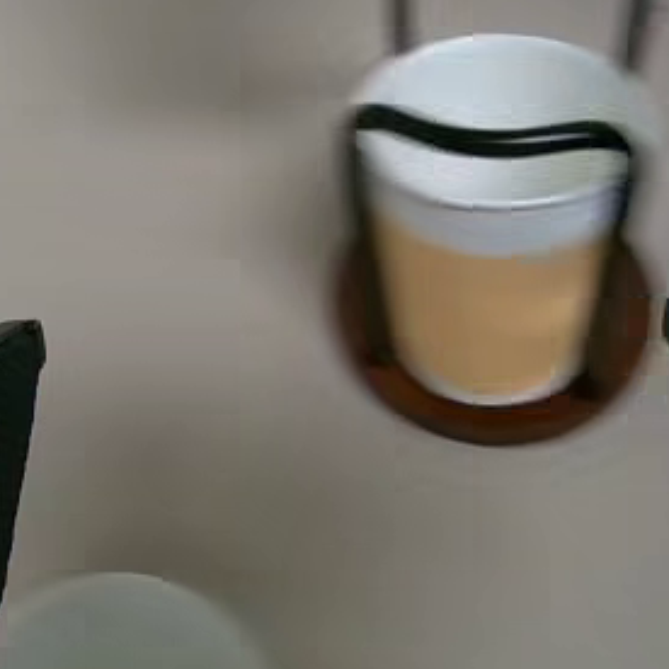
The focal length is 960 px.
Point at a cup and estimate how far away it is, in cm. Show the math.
Position in the image: (447, 183)
Edge pixels: (355, 108), (632, 187)
Size in pixels = √((632 − 355)² + (187 − 108)²) = 288 px
Actual size ≈ 6.6 cm
Distance = focal length × actual size ÷ size in pixels = 960 × 6.6 ÷ 288 = 22.0 cm
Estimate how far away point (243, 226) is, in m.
0.342
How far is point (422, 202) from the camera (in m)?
0.225
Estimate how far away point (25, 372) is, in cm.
9.8
